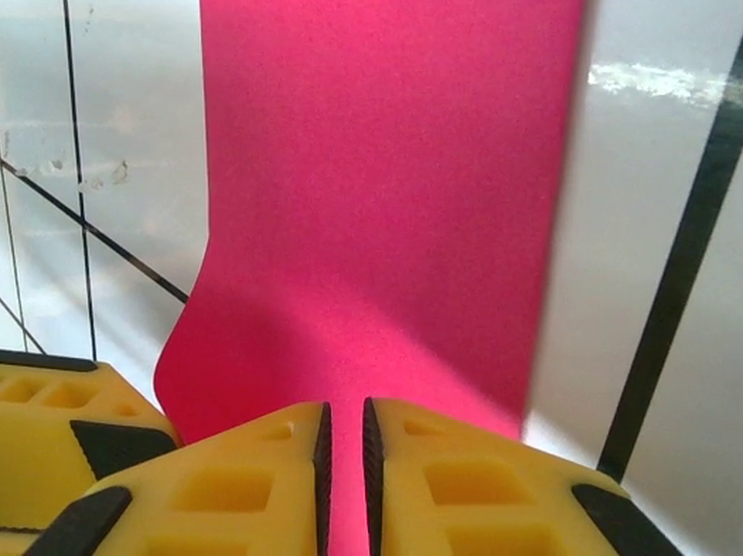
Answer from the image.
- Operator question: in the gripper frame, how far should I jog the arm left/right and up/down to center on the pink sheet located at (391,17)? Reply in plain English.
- Move the gripper 8 mm to the right and 61 mm up.
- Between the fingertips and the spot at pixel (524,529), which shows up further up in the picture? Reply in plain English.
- The fingertips are further up in the picture.
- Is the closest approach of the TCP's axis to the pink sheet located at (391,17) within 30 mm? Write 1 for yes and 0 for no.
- 0
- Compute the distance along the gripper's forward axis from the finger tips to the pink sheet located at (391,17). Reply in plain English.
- About 37 mm.
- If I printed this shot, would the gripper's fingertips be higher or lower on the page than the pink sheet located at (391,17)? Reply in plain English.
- In the shot, the gripper's fingertips appear lower than the pink sheet located at (391,17).
